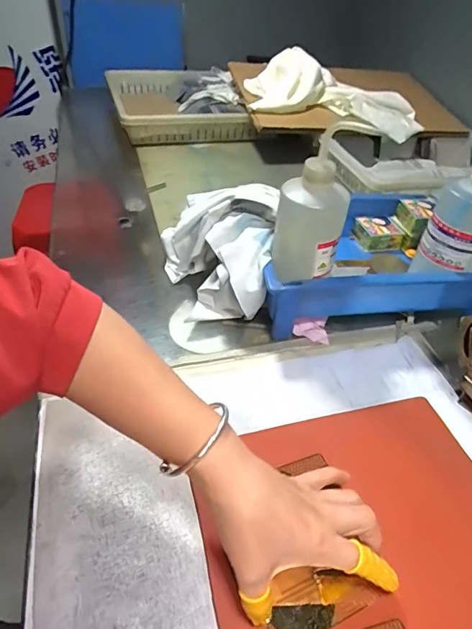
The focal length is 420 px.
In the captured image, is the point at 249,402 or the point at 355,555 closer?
the point at 355,555

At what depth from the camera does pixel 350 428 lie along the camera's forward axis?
407mm

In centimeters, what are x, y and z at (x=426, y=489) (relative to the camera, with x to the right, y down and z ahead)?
(16.5, 15.2, 36.1)

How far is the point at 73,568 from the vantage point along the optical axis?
0.309 meters

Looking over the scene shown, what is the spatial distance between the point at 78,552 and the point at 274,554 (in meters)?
0.158

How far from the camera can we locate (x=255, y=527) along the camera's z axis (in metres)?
0.257

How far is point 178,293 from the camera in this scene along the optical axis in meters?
0.562

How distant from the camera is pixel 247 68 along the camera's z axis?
1.021 meters

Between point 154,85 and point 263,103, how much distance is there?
0.496 metres

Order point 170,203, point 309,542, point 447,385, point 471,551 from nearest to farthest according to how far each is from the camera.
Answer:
point 309,542 → point 471,551 → point 447,385 → point 170,203

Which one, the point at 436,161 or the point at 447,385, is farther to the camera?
the point at 436,161

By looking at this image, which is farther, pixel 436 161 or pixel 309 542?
pixel 436 161

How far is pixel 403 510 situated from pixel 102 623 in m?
0.244

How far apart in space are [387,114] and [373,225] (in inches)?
17.80

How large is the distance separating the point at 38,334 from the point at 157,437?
101 mm

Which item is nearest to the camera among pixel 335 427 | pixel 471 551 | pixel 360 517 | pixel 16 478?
pixel 360 517

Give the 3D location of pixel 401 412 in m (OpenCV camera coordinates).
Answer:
(0.170, 0.100, 0.427)

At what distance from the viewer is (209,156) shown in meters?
0.932

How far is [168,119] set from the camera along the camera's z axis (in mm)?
908

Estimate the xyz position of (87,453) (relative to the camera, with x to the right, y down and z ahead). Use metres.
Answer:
(-0.133, 0.125, 0.375)

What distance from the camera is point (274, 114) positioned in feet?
2.870

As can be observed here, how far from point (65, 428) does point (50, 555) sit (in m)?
0.111

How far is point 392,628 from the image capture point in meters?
0.290
